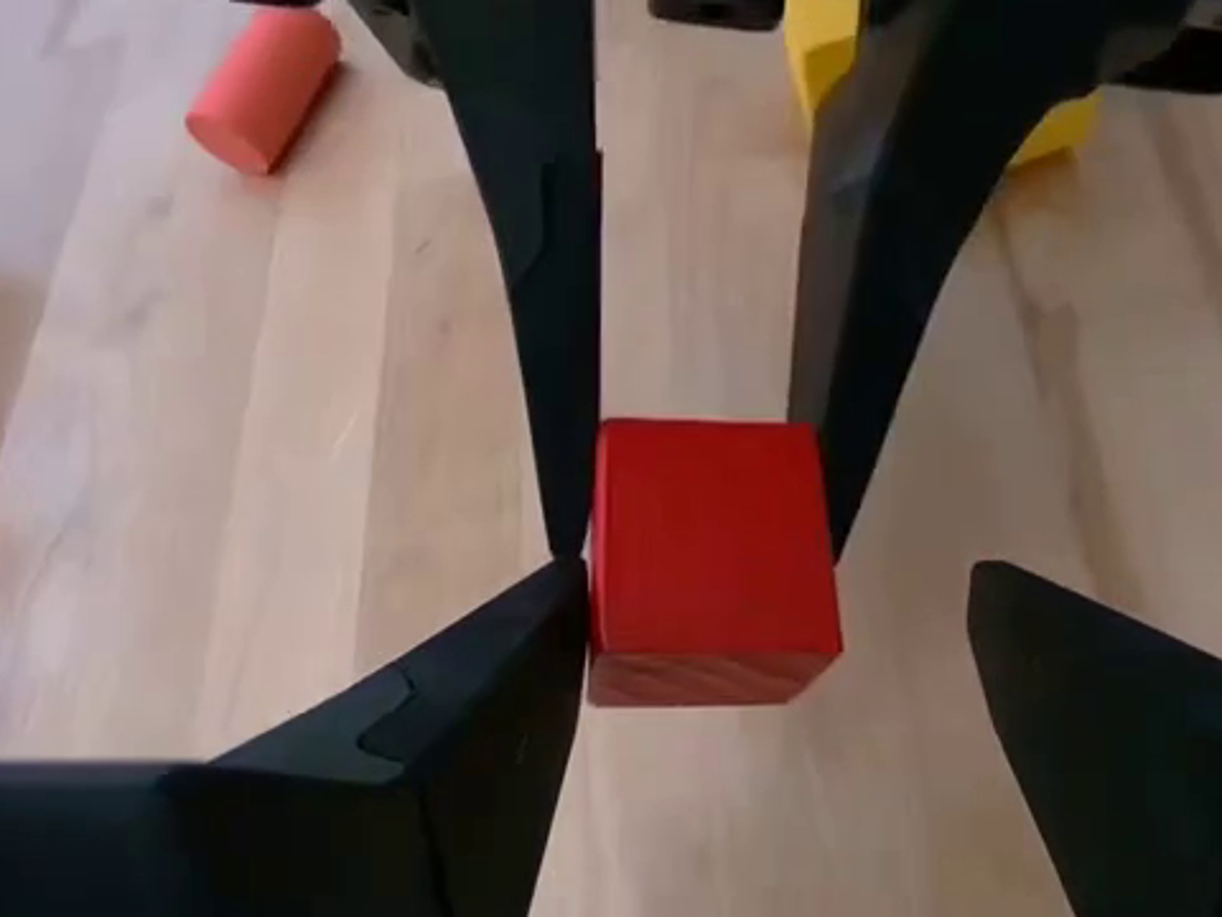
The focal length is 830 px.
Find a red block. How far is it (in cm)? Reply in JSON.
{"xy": [711, 548], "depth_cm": 9.9}
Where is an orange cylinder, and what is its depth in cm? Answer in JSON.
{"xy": [258, 92], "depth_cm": 28.7}
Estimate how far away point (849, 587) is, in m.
0.199
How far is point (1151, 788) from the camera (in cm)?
7.0
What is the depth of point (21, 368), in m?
0.287
